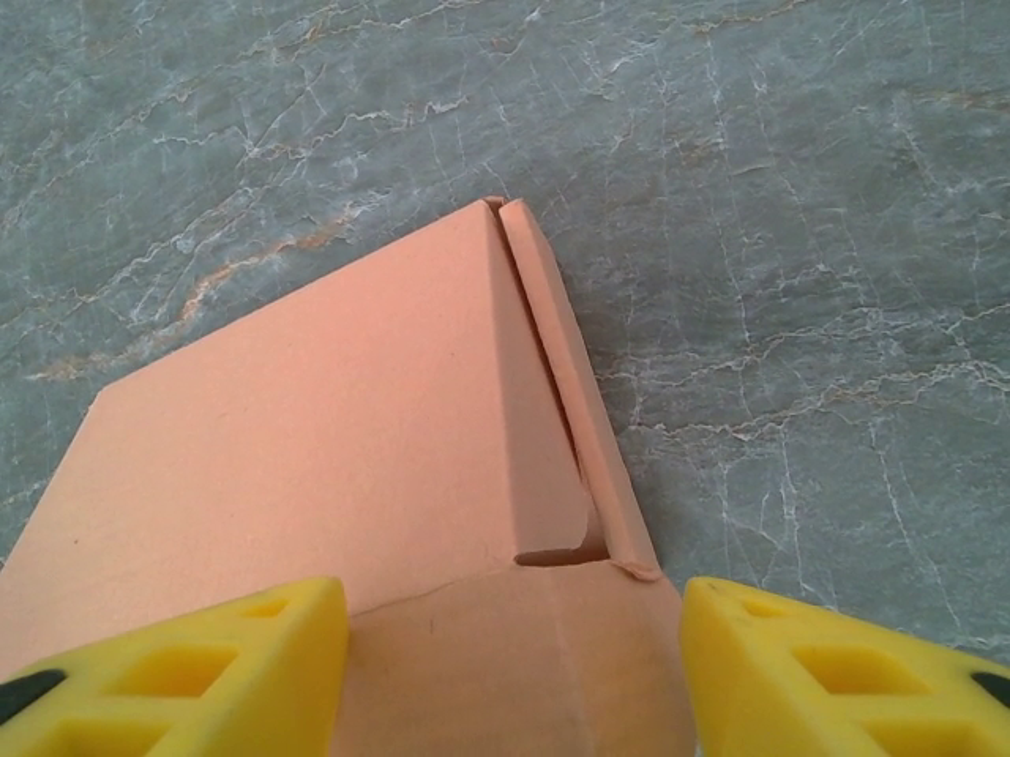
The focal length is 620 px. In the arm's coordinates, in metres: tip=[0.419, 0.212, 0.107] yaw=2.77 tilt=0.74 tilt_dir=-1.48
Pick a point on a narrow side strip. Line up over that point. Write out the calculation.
Narrow side strip: at (575, 410)
Spot straight below the gripper: (513, 605)
Offset right in the picture ≈ 0.000 m
Offset up in the picture ≈ 0.034 m
Picture right, in the arm's axes = (cos(yaw), sin(yaw)) = (cos(2.77), sin(2.77)) = (-0.932, 0.363)
Picture up, in the arm's axes = (-sin(yaw), cos(yaw)) = (-0.363, -0.932)
Move = offset right × picture right + offset up × picture up = 0.000 × (-0.932, 0.363) + 0.034 × (-0.363, -0.932) = (-0.012, -0.032) m
Target = tip + move = (0.419, 0.212) + (-0.012, -0.032) = (0.407, 0.180) m
Length of the move = √((-0.012)² + (-0.032)²) = 0.034 m
Lined up to begin with (within 0.02 m)? 0.034 ≥ 0.02, so no
